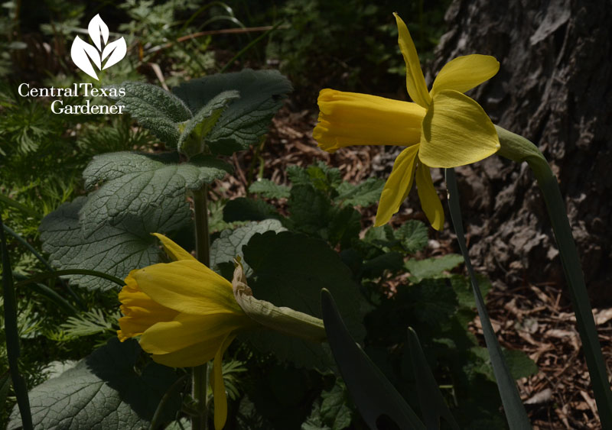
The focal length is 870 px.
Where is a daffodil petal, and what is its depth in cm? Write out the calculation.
Location: (187, 287)
Edge pixels: (131, 273), (241, 308)
Apparent size = sqrt((241 - 131)**2 + (308 - 273)**2) = 115 px
True size ~ 4.8 cm
Distance from the camera = focal length * true size / apparent size = 870 * 4.8 / 115 = 36.3 cm
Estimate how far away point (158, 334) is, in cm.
35.4
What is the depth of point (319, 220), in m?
0.583
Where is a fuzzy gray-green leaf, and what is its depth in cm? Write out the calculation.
Location: (143, 189)
Edge pixels: (83, 205), (229, 169)
Apparent size = sqrt((229 - 83)**2 + (205 - 169)**2) = 150 px
True size ~ 7.1 cm
Distance from the camera = focal length * true size / apparent size = 870 * 7.1 / 150 = 41.2 cm
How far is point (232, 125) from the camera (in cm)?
46.0
